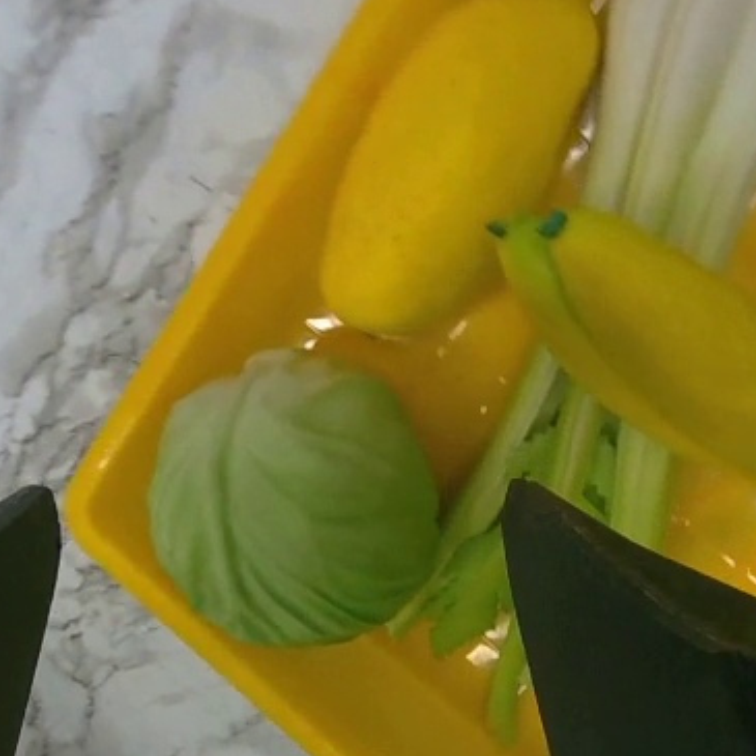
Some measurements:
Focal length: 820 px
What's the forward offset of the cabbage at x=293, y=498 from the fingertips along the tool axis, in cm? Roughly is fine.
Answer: 5 cm
